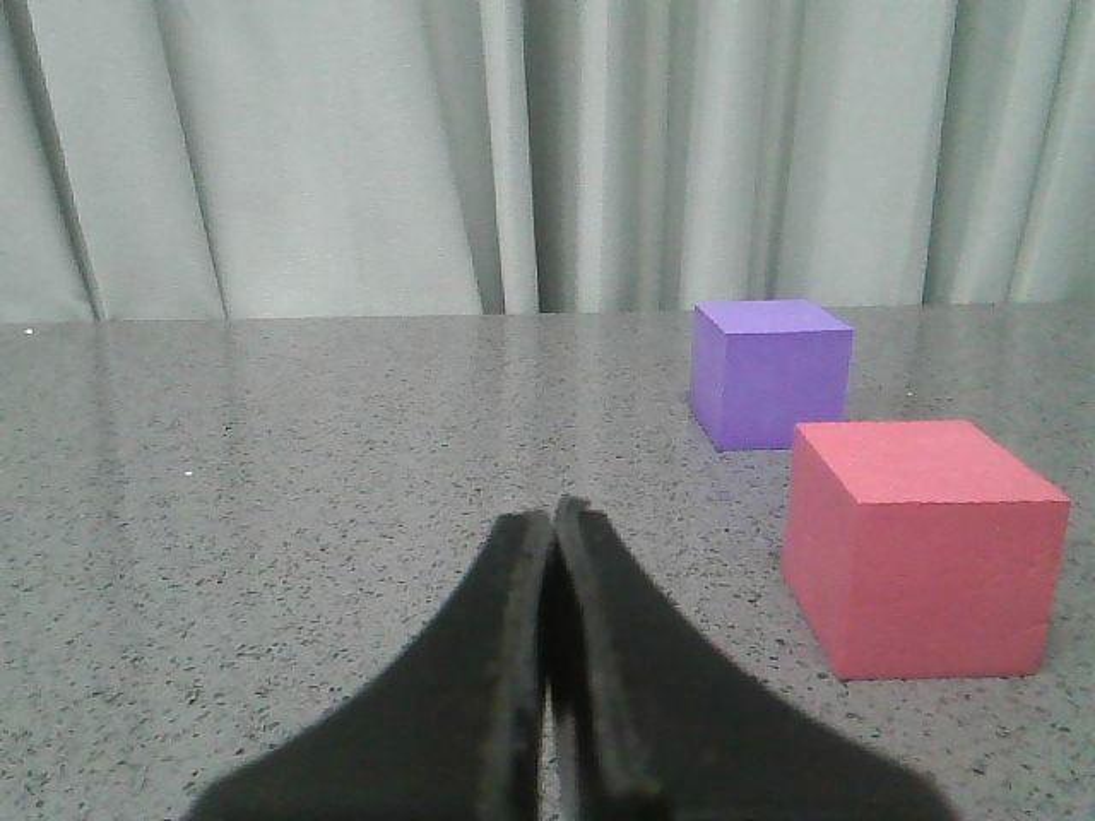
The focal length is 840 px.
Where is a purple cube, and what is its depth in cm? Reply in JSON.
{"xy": [770, 360], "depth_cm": 39.3}
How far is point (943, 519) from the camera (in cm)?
23.4
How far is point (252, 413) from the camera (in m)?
0.465
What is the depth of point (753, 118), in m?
0.622
